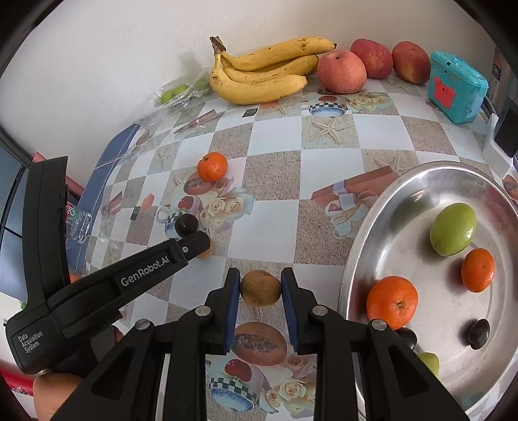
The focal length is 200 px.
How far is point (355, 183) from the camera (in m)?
0.168
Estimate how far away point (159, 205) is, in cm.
25.8
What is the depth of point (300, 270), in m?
0.159
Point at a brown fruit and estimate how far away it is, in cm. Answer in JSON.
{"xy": [259, 288], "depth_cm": 10.2}
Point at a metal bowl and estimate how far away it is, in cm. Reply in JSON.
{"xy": [392, 240], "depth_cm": 13.4}
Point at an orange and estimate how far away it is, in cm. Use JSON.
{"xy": [392, 299], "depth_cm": 9.8}
